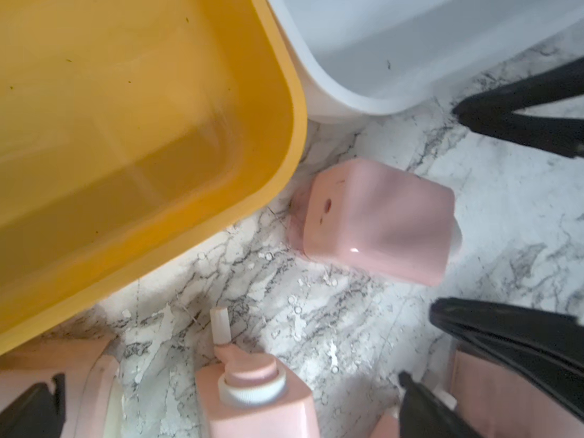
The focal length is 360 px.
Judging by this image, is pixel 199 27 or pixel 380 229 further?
pixel 199 27

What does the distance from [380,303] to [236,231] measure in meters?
0.117

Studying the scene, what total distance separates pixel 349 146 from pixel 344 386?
0.161m

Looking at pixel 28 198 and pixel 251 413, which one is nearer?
pixel 251 413

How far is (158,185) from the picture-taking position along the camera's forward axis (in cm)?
22.0

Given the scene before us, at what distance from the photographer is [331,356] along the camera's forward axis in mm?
264

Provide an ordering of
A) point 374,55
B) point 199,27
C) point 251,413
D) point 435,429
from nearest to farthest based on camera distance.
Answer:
point 435,429 < point 251,413 < point 199,27 < point 374,55

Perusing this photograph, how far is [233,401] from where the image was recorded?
16.7 cm

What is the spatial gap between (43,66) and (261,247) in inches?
7.16

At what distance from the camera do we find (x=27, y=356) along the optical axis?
0.505 ft

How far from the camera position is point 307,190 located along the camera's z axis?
10.23 inches

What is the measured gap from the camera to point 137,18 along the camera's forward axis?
0.218m

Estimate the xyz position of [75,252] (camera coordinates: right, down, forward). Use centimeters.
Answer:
(-13.4, 2.0, 20.0)

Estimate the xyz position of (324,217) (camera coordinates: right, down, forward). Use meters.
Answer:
(0.016, -0.001, 0.204)

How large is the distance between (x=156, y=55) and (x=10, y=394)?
0.647ft

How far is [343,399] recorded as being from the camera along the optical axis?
0.265 meters

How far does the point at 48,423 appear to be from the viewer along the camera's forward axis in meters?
0.082

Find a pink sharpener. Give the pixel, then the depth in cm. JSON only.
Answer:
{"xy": [263, 435], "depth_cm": 16.2}
